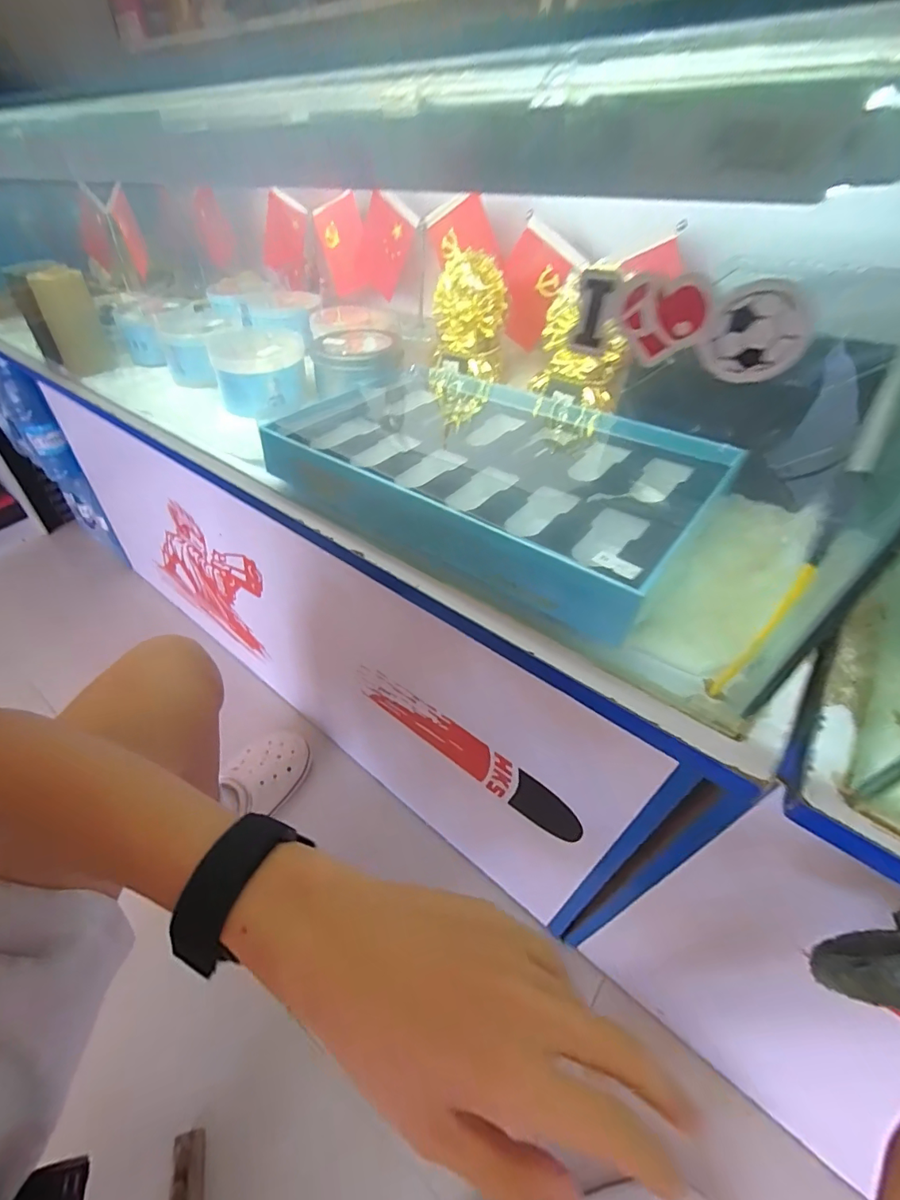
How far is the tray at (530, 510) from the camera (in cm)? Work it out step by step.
Opposite edges: (258, 428), (686, 541)
Physical size ≈ 33.8 cm
Size in the image = √((686 - 258)² + (541 - 428)²) = 443 px
Focal length ≈ 480 px
Depth = focal length · physical size / size in the image = 480 · 33.8 / 443 = 36.6 cm
